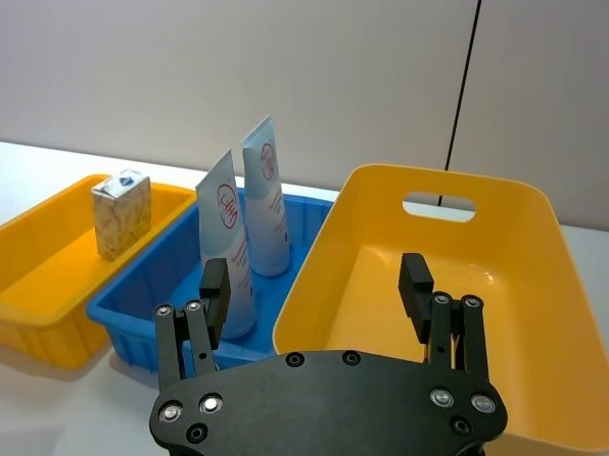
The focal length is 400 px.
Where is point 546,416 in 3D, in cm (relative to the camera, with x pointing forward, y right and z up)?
(27.3, 16.4, -12.8)

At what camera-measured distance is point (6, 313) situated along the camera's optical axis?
1.066ft

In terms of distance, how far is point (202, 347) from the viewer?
0.466 feet

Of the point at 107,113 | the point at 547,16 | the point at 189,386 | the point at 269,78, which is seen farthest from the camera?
the point at 107,113

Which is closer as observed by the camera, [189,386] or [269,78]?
[189,386]

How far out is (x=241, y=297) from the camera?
35.2 cm

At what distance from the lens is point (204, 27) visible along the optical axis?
546 mm

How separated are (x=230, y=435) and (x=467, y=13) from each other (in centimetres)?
50.1

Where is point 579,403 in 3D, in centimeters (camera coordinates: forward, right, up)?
(23.5, 16.0, -10.2)

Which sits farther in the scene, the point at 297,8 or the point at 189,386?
the point at 297,8

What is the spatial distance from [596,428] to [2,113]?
952mm

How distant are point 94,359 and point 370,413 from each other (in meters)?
0.345

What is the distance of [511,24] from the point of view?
1.456 feet

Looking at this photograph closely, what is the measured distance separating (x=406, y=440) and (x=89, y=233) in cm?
51.8

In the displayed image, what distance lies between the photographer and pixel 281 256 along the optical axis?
44.7 cm

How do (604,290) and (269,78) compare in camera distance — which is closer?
(604,290)

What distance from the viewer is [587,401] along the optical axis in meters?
0.228

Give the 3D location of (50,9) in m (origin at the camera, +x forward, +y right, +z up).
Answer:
(0.594, -0.386, 0.333)

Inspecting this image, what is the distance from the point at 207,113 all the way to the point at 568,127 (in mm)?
495

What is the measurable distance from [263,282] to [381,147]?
10.53 inches

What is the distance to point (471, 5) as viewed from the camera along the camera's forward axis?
445 mm

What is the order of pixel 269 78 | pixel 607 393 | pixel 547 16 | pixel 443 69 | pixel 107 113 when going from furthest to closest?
pixel 107 113 → pixel 269 78 → pixel 443 69 → pixel 547 16 → pixel 607 393

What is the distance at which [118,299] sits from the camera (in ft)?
1.152
